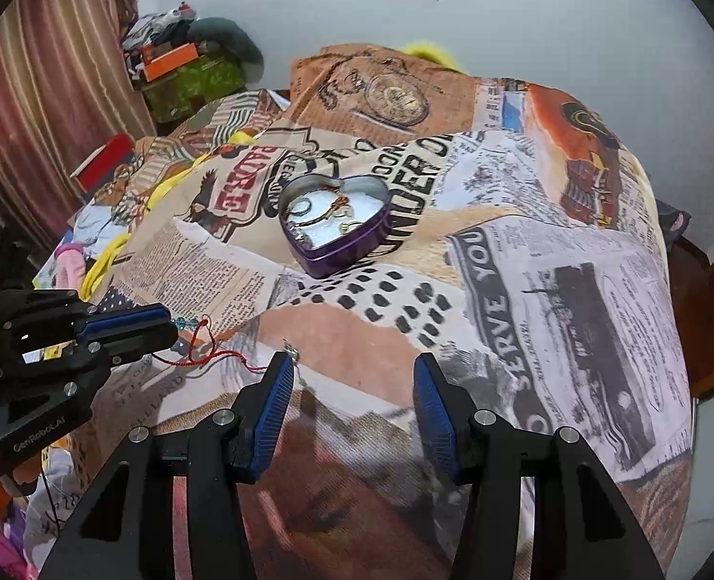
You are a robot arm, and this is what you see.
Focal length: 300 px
The camera depth at pixel <358, 397> is 14 cm.
In camera coordinates, pixel <125, 320> has a depth of 12 cm.
Measured in 3D, the distance from pixel <125, 320> to pixel <527, 244> is 27 cm.
The offset in depth of pixel <527, 244> relative to pixel <119, 392> is 6 cm.
The distance separating pixel <371, 434> and pixel <413, 487> is roughly 3 cm.
Of pixel <507, 402> and pixel <413, 487>, the one sitting further away is pixel <507, 402>.
The distance from pixel <358, 397> to pixel <119, 392> is 17 cm.
The estimated depth of pixel <371, 434> from the camera is 13 cm.
